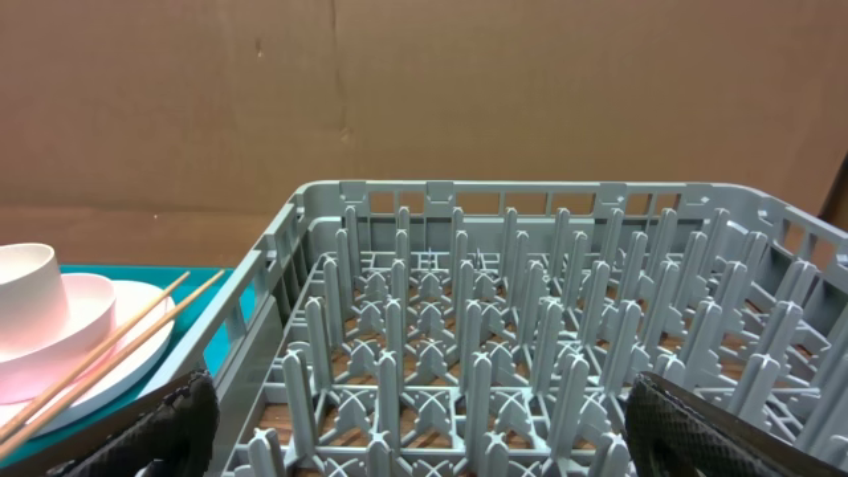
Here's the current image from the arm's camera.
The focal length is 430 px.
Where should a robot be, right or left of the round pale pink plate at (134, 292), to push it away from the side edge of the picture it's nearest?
left
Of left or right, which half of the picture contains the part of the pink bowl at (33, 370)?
left
